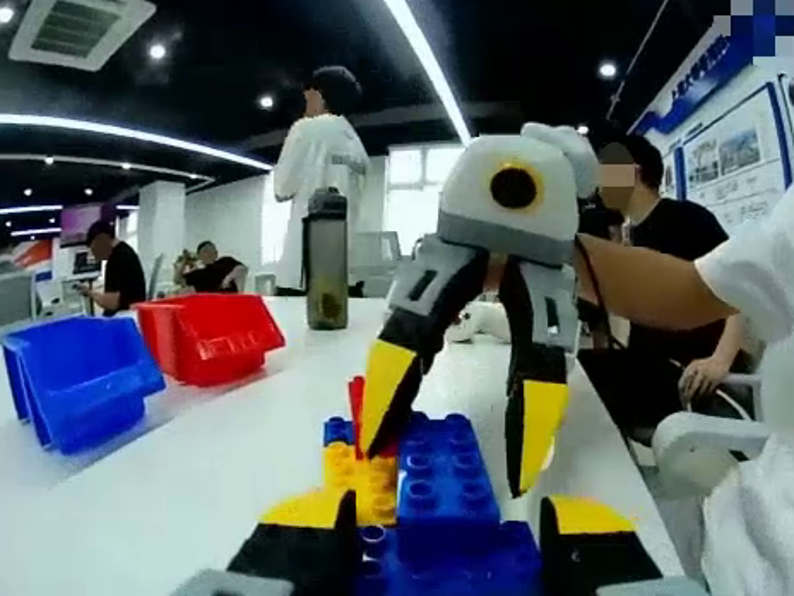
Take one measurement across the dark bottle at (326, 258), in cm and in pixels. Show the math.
Physical size ≈ 7.6 cm
Edge pixels: (303, 258), (348, 258)
Apparent size = 348 - 303 = 45 px
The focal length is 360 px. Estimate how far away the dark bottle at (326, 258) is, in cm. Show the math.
Distance from the camera = focal length * physical size / apparent size = 360 * 7.6 / 45 = 60.8 cm
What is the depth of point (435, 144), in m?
4.747
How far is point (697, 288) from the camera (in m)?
0.286
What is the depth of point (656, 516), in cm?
13.9
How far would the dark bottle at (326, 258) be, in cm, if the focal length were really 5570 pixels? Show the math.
Distance from the camera = focal length * physical size / apparent size = 5570 * 7.6 / 45 = 940.7 cm
